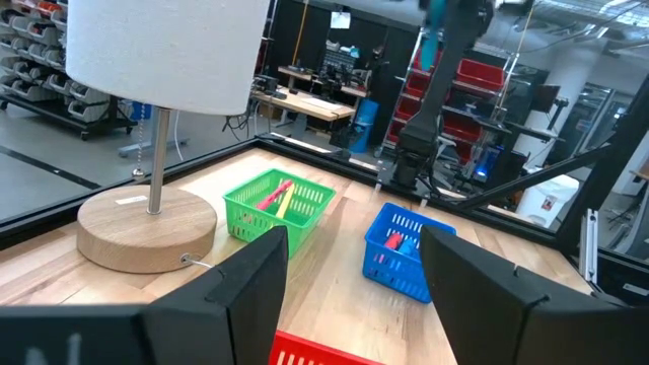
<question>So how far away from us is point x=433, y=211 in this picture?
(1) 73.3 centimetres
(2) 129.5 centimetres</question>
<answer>1</answer>
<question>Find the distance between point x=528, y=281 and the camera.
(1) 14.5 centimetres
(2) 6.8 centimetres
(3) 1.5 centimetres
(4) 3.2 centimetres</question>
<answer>2</answer>
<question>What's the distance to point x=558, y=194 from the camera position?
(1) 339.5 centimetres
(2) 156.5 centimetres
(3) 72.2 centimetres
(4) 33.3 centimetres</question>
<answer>1</answer>
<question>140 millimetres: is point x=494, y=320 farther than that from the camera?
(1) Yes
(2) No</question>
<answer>2</answer>
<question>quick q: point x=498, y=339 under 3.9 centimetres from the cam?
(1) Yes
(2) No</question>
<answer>2</answer>
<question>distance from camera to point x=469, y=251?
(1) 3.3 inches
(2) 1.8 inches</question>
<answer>1</answer>
